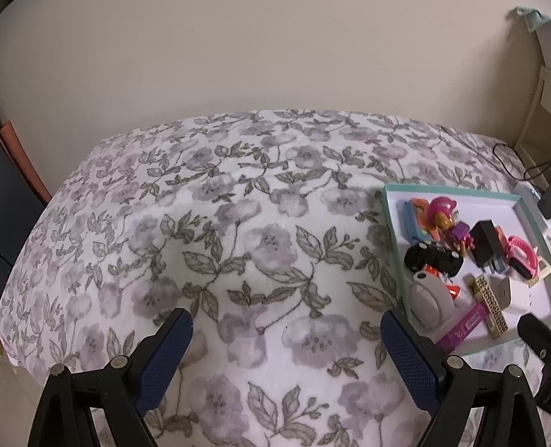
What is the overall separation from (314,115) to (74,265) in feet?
1.870

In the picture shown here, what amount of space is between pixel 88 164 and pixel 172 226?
0.506 meters

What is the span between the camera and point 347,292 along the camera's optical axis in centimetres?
25.2

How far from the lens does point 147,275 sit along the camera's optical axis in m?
0.296

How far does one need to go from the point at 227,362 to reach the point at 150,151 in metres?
0.500

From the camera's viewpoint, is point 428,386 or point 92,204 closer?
point 428,386

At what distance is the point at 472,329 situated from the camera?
18.5 centimetres

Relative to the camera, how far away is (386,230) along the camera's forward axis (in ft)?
0.973

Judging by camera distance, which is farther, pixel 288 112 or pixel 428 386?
pixel 288 112

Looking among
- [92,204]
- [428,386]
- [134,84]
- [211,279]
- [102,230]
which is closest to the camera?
[428,386]

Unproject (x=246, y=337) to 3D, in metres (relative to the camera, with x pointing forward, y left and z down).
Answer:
(0.234, 0.031, 0.117)

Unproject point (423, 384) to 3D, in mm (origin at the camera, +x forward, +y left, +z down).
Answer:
(62, -53, 56)

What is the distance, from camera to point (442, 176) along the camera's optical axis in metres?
0.350

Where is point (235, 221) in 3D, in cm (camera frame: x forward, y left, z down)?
(33.7, 5.6, -0.3)

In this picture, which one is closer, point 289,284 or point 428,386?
point 428,386

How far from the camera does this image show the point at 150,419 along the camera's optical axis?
0.573 ft

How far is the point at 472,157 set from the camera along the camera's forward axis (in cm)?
37.9

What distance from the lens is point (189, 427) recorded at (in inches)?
6.75

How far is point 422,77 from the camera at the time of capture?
0.426 m

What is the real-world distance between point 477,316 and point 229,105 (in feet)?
2.167

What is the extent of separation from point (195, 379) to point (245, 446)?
0.087 meters

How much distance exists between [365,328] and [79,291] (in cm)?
41.9

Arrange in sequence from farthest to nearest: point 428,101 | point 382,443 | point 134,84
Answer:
point 134,84 → point 428,101 → point 382,443
